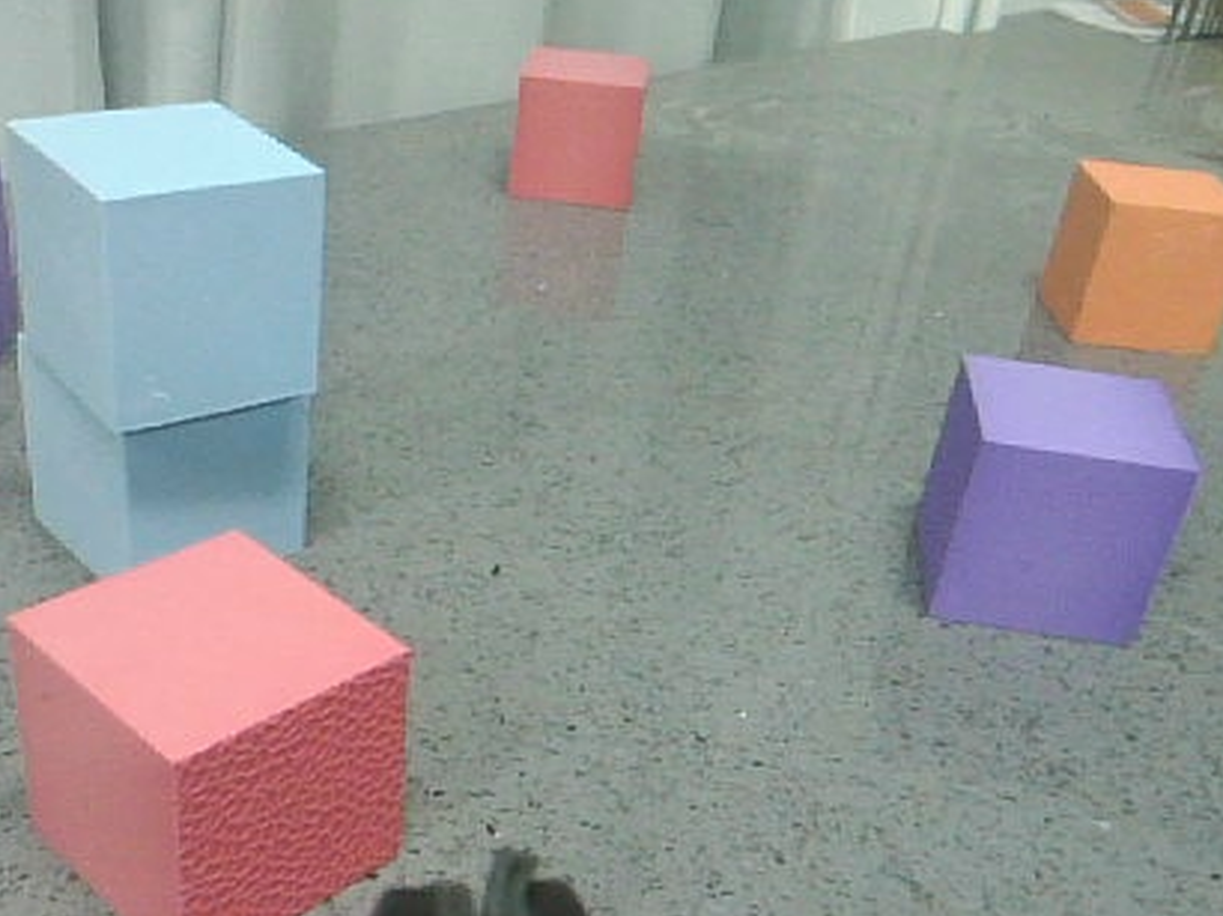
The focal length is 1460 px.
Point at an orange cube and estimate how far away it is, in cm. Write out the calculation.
Pixel: (1149, 243)
Edges: (1120, 348), (1175, 171)
Size in the image = sqrt((1175 - 1120)**2 + (348 - 171)**2) = 185 px
Real size ~ 7.6 cm
Distance = focal length * real size / size in the image = 1460 * 7.6 / 185 = 60.0 cm
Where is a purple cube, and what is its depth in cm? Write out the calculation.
Pixel: (1063, 475)
Edges: (1038, 630), (1077, 370)
Size in the image = sqrt((1077 - 1038)**2 + (630 - 370)**2) = 263 px
Real size ~ 8.0 cm
Distance = focal length * real size / size in the image = 1460 * 8.0 / 263 = 44.4 cm
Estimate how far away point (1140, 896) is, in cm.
35.2
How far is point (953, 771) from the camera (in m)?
0.385
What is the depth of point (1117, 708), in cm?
41.4
